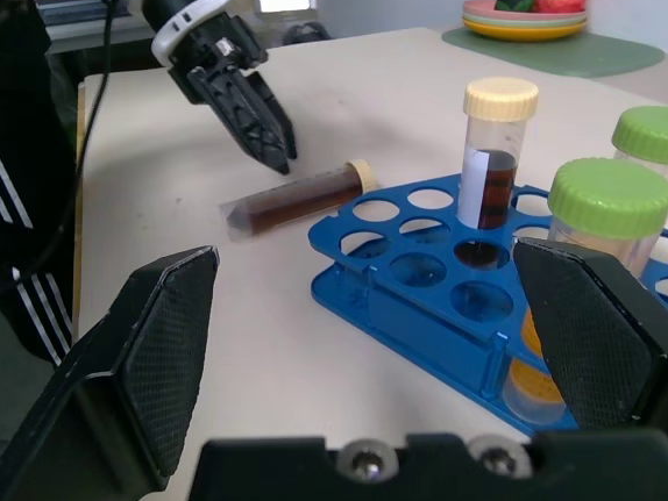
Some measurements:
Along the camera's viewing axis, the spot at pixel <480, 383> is 20cm out.
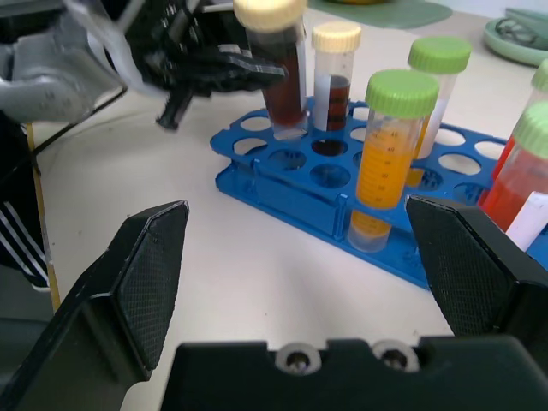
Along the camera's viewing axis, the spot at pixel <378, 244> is 22cm out.
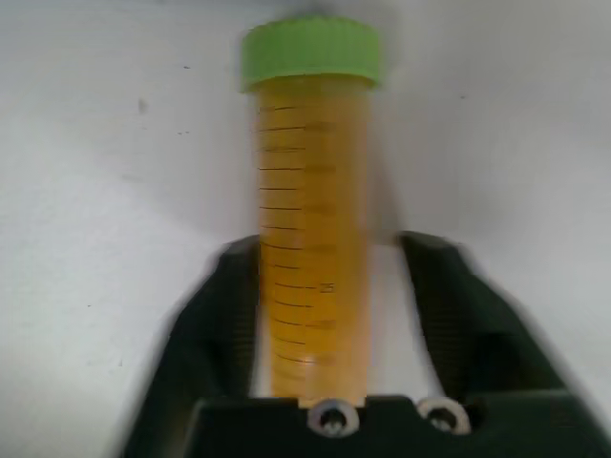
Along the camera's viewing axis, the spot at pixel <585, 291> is 11cm out.
